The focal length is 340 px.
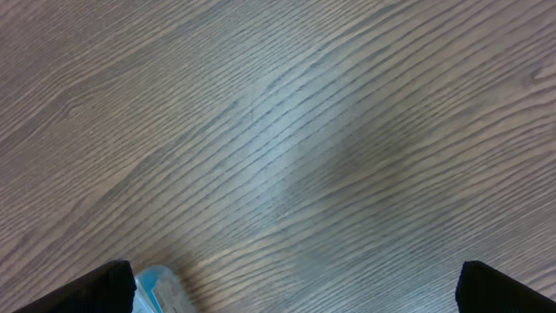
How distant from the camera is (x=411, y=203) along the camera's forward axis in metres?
0.317

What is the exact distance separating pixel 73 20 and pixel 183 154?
6.83 inches

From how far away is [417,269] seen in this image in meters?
0.322

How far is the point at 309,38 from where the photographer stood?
0.316m

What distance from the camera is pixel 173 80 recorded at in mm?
336

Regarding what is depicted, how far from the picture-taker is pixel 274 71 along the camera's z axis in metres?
0.323

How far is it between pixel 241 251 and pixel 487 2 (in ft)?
1.068

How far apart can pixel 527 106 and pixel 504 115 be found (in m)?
0.021

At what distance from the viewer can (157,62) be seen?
1.105 ft

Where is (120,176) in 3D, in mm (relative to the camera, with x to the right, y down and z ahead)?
(-161, 21, 353)

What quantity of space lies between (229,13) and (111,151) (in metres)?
0.182

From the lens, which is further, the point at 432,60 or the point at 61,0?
the point at 61,0

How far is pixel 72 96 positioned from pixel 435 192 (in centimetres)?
37.1

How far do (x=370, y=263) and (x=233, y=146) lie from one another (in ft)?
0.575

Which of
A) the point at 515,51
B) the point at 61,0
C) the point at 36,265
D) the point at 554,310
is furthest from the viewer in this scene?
the point at 36,265

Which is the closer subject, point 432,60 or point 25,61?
point 432,60

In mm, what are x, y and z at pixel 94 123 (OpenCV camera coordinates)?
(-186, -34, 351)

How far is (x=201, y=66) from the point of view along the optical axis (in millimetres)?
332

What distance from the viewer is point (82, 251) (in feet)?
1.200

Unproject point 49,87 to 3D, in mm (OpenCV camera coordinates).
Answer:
(-233, -70, 354)

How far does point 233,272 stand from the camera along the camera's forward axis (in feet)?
1.136

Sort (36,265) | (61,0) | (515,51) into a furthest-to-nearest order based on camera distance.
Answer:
(36,265) > (61,0) > (515,51)
